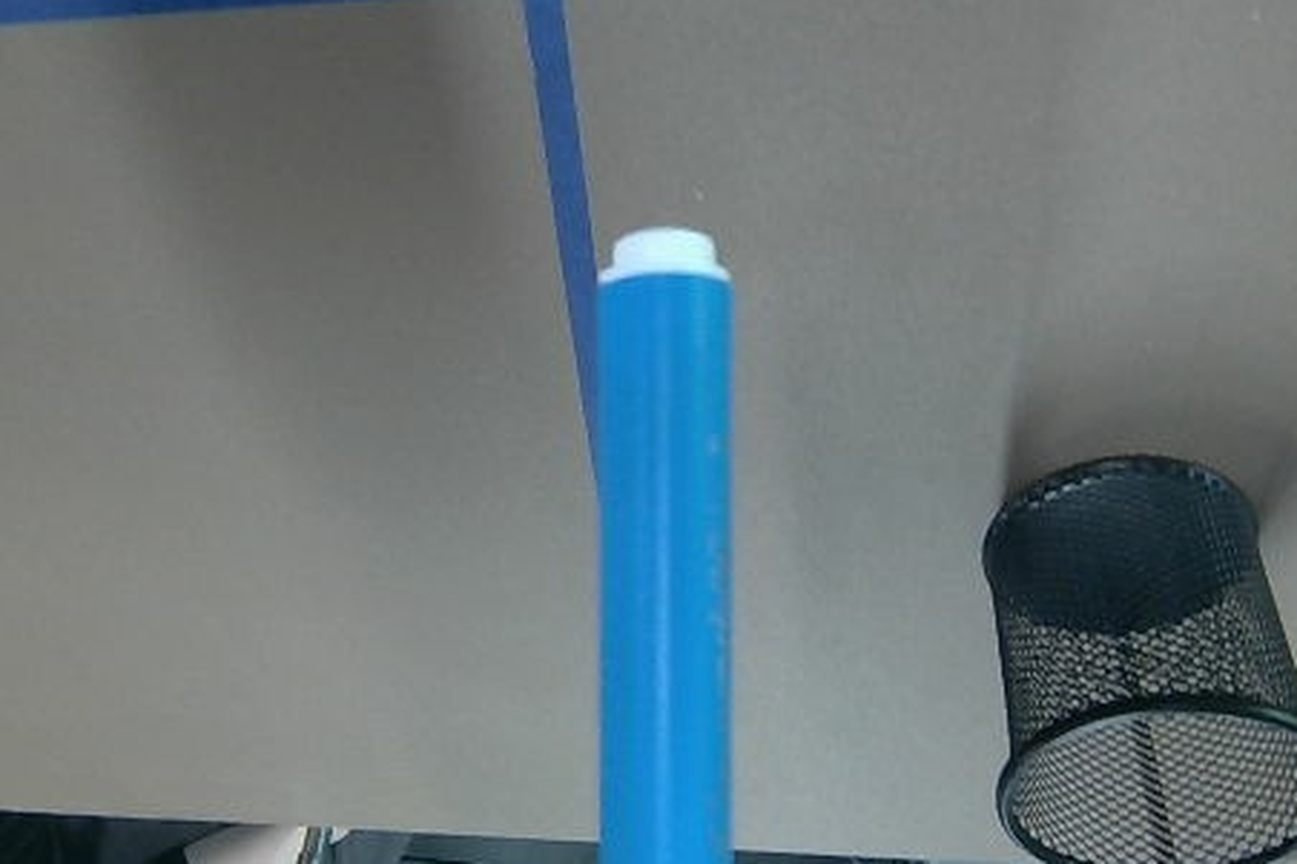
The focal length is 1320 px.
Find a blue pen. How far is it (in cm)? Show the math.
Position in the image: (661, 302)
Endpoints: (605, 710), (728, 710)
Apparent size = 728 − 605 = 123 px
Real size ≈ 1.2 cm
Depth = focal length × real size ÷ apparent size = 1320 × 1.2 ÷ 123 = 12.9 cm
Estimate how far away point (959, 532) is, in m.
0.432
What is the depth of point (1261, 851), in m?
0.380
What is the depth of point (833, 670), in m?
0.489
